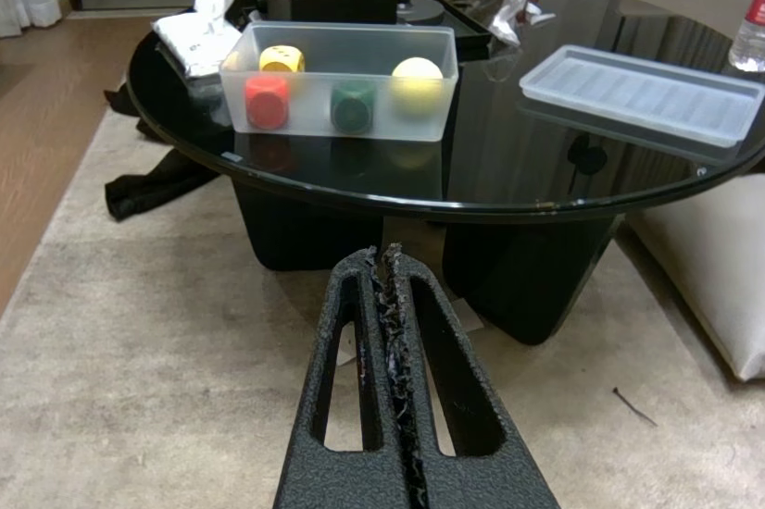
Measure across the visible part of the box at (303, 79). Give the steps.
True span ≈ 24.8 cm
Edges: (221, 76), (455, 85)
Apparent span = √((455 - 221)² + (85 - 76)²) = 234 px
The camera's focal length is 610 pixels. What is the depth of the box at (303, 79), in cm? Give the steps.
Distance from the camera = focal length × true span / apparent span = 610 × 24.8 / 234 = 64.6 cm
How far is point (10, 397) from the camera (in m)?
0.938
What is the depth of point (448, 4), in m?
1.035
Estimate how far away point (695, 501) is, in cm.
79.3
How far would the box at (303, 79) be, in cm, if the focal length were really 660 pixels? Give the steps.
Distance from the camera = focal length × true span / apparent span = 660 × 24.8 / 234 = 69.9 cm
